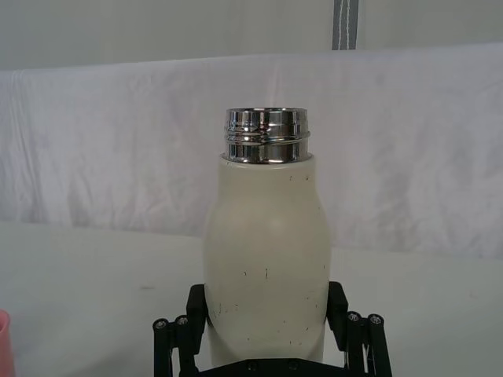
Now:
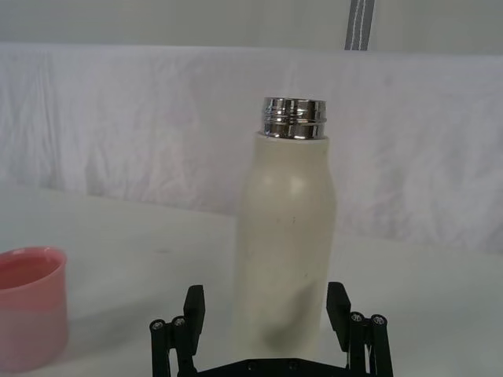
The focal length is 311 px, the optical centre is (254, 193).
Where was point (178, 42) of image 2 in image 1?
[158, 58]
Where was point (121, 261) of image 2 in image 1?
[100, 304]
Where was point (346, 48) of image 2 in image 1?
[333, 48]
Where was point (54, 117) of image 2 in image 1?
[31, 146]
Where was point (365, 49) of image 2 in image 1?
[354, 47]
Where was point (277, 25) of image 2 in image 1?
[258, 32]
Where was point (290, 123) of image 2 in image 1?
[261, 143]
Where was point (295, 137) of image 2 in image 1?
[269, 160]
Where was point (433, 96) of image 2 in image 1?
[430, 92]
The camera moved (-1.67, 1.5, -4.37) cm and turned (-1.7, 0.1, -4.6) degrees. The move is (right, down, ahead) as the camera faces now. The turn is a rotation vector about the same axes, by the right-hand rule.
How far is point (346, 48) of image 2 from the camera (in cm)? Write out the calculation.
In image 1: (333, 48)
Lens distortion: small
With the camera's turn undone = (333, 48) rotated by (1.7, -0.1, 4.6) degrees = (345, 44)
Parallax in y = 44 - 48 = -4 px, too small to triangulate
Estimated depth ~ 71.3 cm
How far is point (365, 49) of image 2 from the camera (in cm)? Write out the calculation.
In image 1: (354, 47)
Lens distortion: small
With the camera's turn undone = (354, 47) rotated by (1.7, -0.1, 4.6) degrees = (367, 44)
Parallax in y = 44 - 49 = -5 px, too small to triangulate
Estimated depth ~ 70.4 cm
